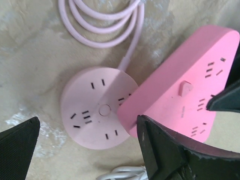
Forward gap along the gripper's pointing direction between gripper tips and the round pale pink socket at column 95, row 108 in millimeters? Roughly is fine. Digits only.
27
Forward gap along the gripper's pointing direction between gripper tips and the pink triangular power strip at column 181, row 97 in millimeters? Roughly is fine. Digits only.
18
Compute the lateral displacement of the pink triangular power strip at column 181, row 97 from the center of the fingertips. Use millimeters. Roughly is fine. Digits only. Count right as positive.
+89
